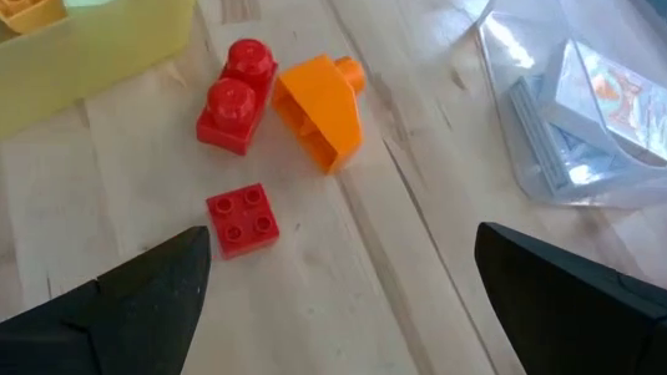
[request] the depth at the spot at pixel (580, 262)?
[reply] Roughly 8.3 cm from the viewpoint.
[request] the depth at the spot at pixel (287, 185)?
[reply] Roughly 25.0 cm from the viewpoint.
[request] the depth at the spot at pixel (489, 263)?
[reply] Roughly 10.4 cm from the viewpoint.
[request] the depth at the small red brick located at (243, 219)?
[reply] Roughly 21.5 cm from the viewpoint.
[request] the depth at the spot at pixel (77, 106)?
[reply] Roughly 23.4 cm from the viewpoint.
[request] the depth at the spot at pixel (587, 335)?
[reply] Roughly 7.3 cm from the viewpoint.
